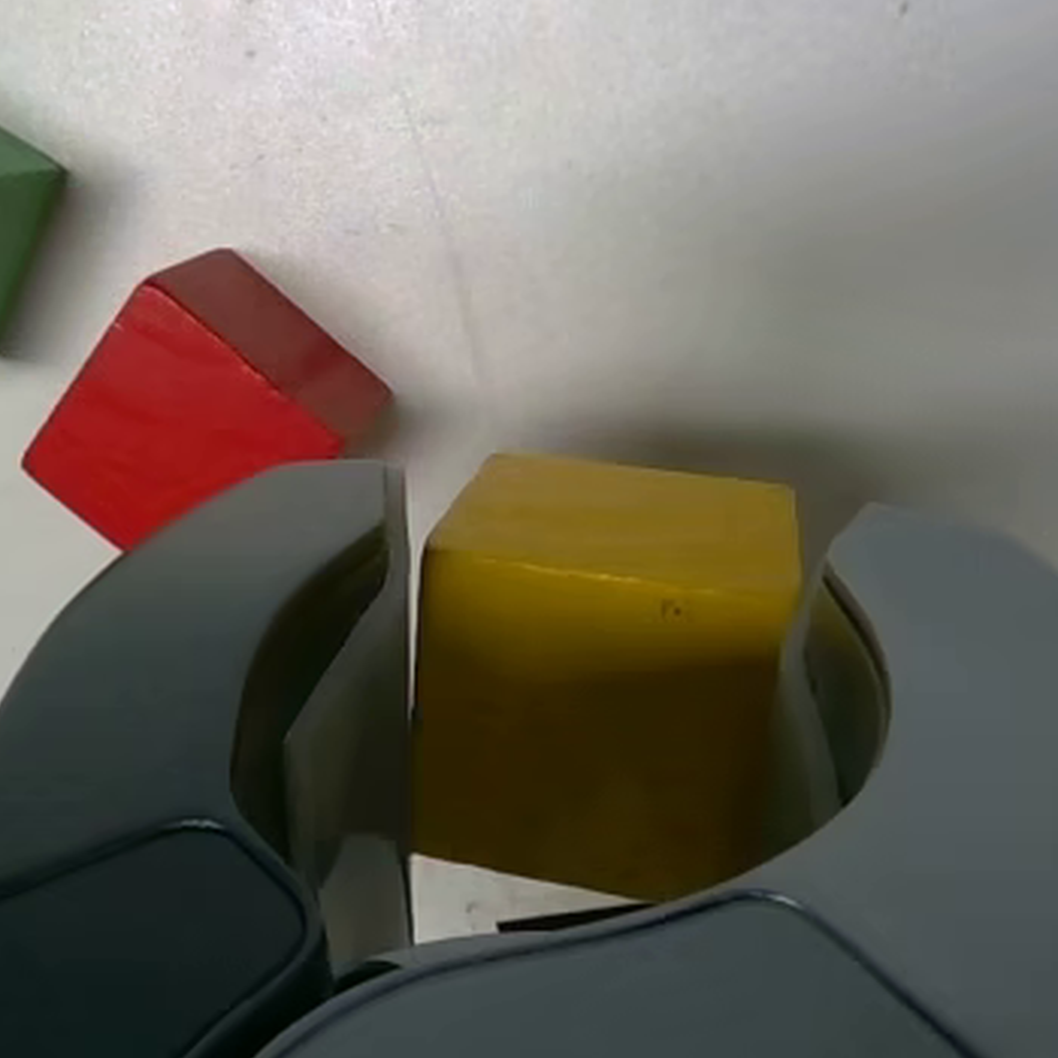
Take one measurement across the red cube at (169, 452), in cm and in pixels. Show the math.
Actual span ~ 5.2 cm
Edge pixels: (100, 532), (295, 309)
Span in pixels = sqrt((295 - 100)**2 + (532 - 309)**2) = 296 px
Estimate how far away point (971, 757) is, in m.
0.073
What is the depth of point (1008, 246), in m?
0.186
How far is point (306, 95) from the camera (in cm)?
19.8
